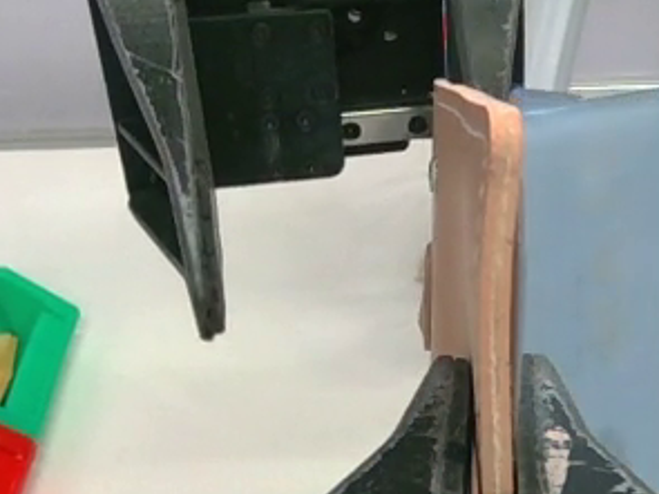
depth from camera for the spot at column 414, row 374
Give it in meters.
That's 0.742 meters.
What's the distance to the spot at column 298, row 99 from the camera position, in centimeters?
Roughly 27.5 centimeters.
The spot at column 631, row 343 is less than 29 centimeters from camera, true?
Yes
